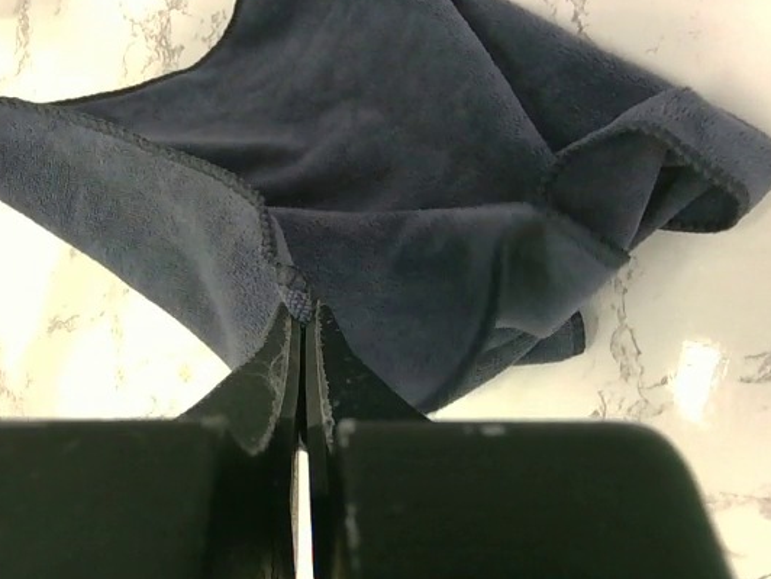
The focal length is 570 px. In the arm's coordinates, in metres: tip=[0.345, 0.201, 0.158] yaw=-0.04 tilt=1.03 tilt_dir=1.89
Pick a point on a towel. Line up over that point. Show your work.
Towel: at (393, 148)
Spot straight below the gripper: (414, 303)
Error right in the image ≈ -0.024 m
Error up in the image ≈ 0.072 m
Image right, in the arm's axes = (cos(yaw), sin(yaw)) = (cos(-0.04), sin(-0.04)) = (0.999, -0.040)
Image up, in the arm's axes = (-sin(yaw), cos(yaw)) = (0.040, 0.999)
Move = error right × image right + error up × image up = -0.024 × (0.999, -0.040) + 0.072 × (0.040, 0.999) = (-0.021, 0.073) m
New position = tip + move = (0.345, 0.201) + (-0.021, 0.073) = (0.324, 0.274) m
Distance to move = √((-0.021)² + 0.073²) = 0.076 m
Lined up before moving (within 0.02 m)? 0.076 ≥ 0.02, so no
